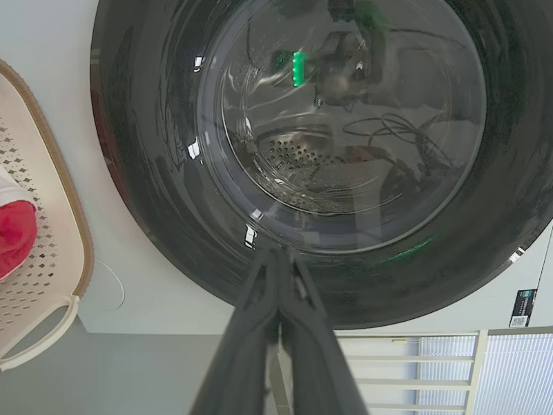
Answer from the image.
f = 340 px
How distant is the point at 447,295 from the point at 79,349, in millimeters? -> 562mm
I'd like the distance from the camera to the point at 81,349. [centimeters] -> 56.0cm
